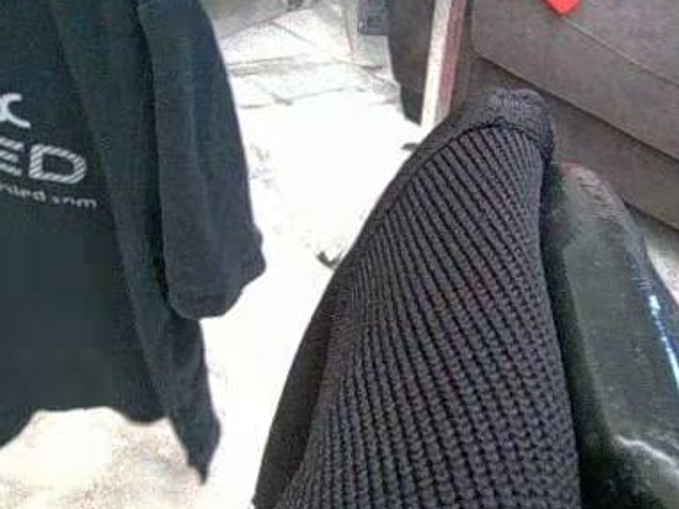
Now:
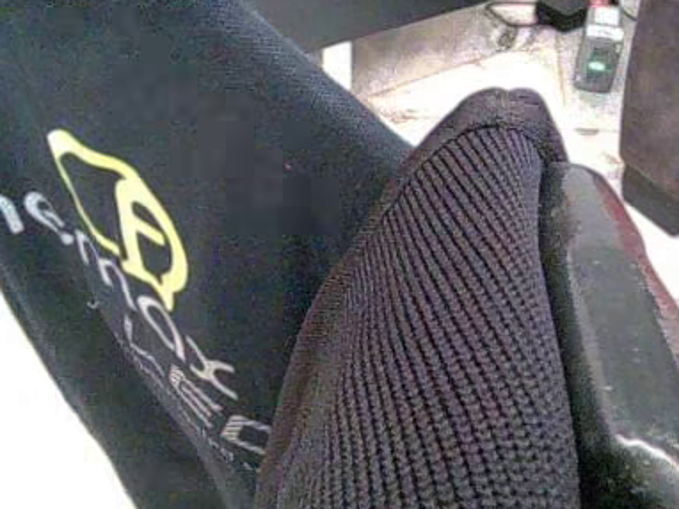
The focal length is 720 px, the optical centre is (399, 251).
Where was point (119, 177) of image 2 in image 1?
out of view
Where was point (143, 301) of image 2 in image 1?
out of view
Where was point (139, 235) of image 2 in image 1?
out of view
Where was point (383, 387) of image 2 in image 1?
on the gripper
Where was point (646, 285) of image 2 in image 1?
on the gripper
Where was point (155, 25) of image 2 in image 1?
out of view
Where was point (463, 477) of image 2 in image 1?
on the gripper
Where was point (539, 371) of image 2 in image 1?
on the gripper
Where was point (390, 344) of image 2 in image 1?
on the gripper
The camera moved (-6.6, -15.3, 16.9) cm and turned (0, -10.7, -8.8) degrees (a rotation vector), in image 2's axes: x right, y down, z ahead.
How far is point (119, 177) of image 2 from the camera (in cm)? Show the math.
Same point in image 1: out of view, so can't triangulate
Depth ≈ 22.1 cm
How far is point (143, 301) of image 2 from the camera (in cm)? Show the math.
Same point in image 1: out of view, so can't triangulate
Depth ≈ 28.2 cm
